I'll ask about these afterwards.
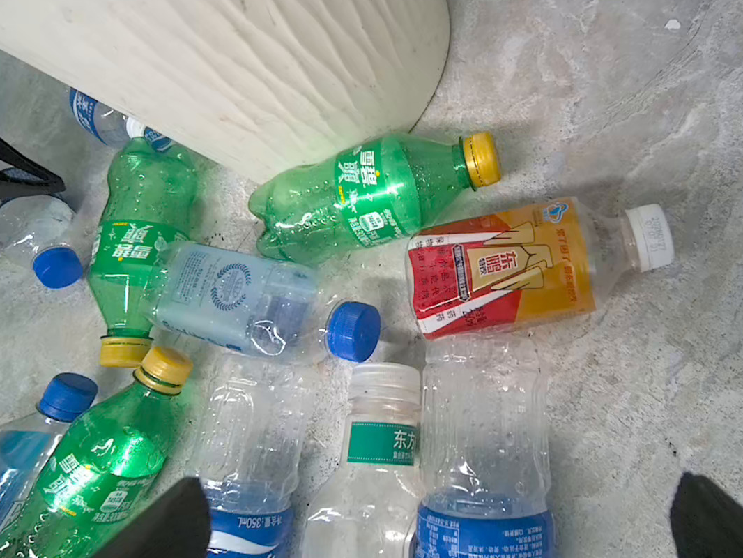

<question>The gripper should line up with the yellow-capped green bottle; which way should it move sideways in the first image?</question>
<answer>left</answer>
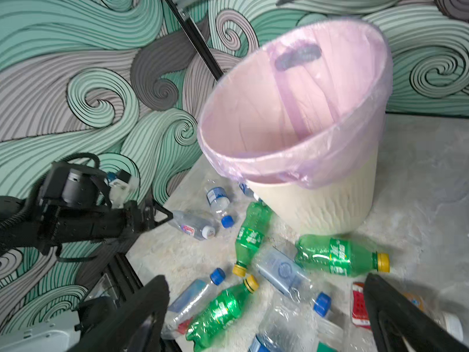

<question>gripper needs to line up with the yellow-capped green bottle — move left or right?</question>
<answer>right</answer>
